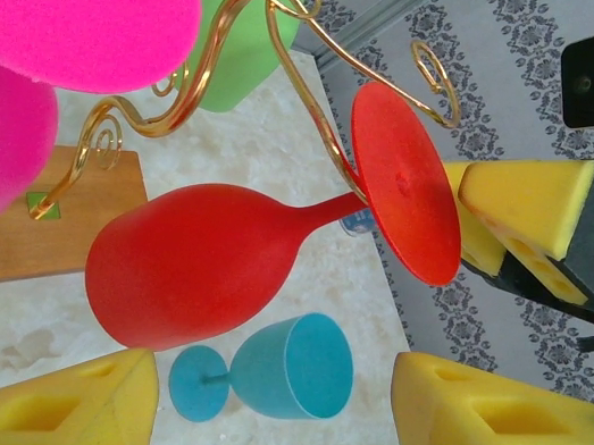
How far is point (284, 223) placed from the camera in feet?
0.647

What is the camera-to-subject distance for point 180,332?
0.211 m

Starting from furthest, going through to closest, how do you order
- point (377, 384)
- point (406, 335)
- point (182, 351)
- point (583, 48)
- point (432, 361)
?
point (406, 335) > point (377, 384) > point (182, 351) > point (583, 48) > point (432, 361)

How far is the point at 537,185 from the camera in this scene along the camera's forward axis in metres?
0.154

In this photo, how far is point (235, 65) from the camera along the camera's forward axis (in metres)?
0.301

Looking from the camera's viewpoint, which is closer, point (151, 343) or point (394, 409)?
point (394, 409)

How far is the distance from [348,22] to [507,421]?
2.939 feet

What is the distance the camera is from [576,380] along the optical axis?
27.40 inches

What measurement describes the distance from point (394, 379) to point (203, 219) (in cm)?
12.3

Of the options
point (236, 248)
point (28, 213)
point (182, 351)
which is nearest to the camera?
point (236, 248)

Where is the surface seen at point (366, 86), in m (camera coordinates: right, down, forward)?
(0.023, -0.045, 0.148)

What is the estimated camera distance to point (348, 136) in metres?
0.904

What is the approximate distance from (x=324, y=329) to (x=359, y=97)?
0.283m

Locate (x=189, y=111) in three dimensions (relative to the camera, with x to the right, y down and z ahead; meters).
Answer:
(-0.058, -0.060, 0.237)

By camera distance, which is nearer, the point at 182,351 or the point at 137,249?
the point at 137,249

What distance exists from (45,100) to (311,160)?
602mm

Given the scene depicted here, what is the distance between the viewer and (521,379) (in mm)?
743

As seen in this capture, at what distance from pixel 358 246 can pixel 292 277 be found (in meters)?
0.190

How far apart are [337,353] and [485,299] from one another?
0.471m

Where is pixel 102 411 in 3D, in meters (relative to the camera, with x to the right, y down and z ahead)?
(-0.029, 0.028, 0.066)

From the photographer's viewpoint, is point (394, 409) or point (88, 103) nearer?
point (394, 409)

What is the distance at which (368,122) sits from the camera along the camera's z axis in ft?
0.474

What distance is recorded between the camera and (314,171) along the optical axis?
2.449ft
